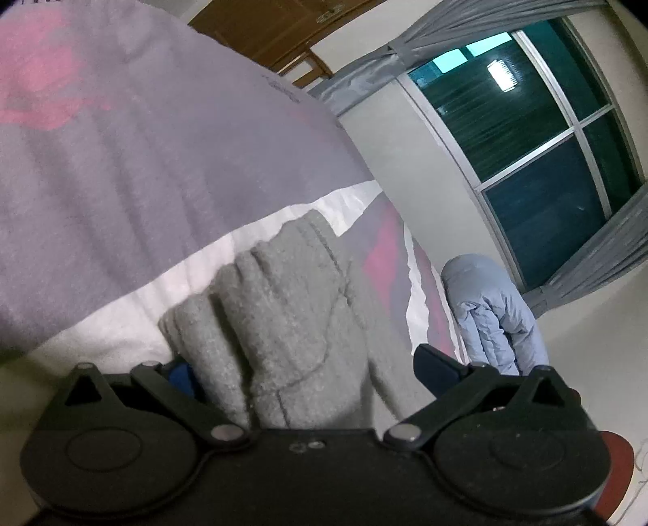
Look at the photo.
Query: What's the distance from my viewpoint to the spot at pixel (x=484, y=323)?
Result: 84.4 centimeters
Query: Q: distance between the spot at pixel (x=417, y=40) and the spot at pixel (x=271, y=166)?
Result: 156.2 centimeters
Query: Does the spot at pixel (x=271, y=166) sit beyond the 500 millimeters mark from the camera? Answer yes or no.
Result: no
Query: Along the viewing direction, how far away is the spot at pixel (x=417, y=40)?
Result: 117.2 centimeters
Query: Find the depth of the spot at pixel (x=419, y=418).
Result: 6.5 centimeters
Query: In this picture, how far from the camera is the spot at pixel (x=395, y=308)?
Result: 37.7 centimeters
